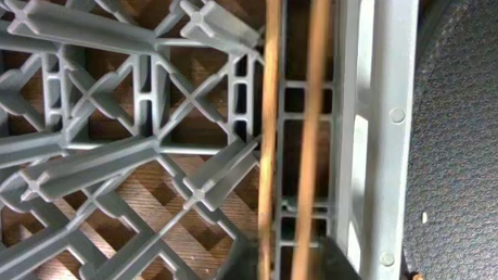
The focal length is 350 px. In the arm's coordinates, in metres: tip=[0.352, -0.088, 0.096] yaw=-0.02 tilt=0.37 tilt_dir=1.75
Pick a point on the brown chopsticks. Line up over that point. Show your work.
Brown chopsticks: pixel (268, 98)
Going straight down, the gripper lands at: (304, 179)
Error right in the image ≈ -0.018 m
Error up in the image ≈ 0.043 m
Image right, in the arm's axes = (cos(yaw), sin(yaw)) = (cos(-0.02), sin(-0.02)) = (1.000, -0.020)
Image up, in the arm's axes = (-sin(yaw), cos(yaw)) = (0.020, 1.000)
Move = error right × image right + error up × image up = -0.018 × (1.000, -0.020) + 0.043 × (0.020, 1.000) = (-0.017, 0.043) m
Goal = tip + move = (0.352, -0.088) + (-0.017, 0.043) = (0.335, -0.045) m
Distance to move = √((-0.017)² + 0.043²) = 0.046 m
Lined up already (within 0.02 m)? 0.046 ≥ 0.02, so no
